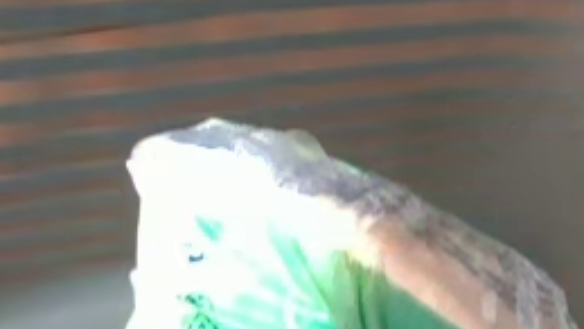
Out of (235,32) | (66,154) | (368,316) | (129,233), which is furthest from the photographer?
(129,233)

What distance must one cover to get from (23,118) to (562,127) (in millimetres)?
219

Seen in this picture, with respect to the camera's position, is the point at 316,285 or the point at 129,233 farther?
the point at 129,233

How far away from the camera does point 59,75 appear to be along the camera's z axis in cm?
23.1

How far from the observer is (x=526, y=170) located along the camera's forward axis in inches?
13.91

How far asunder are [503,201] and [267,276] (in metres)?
0.305

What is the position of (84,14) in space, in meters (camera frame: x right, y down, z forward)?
(-0.055, -0.041, 0.210)

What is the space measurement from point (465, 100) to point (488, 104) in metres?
0.015

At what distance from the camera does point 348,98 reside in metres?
0.292

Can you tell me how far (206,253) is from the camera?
9.9 centimetres

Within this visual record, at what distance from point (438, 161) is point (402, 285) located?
0.303 metres

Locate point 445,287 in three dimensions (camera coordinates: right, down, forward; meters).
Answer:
(0.016, 0.013, 0.075)

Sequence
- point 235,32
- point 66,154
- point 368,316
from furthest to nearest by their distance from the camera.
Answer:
point 66,154 > point 235,32 > point 368,316

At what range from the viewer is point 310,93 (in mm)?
281

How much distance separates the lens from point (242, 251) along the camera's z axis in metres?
0.095

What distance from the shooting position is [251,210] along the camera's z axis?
0.092 m

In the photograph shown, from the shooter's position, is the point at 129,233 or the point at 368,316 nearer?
the point at 368,316

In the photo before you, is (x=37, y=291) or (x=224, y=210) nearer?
(x=224, y=210)

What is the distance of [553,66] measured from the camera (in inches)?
11.84

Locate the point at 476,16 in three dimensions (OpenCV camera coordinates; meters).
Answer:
(0.070, -0.056, 0.268)

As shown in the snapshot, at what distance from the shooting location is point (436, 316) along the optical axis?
2.90 inches
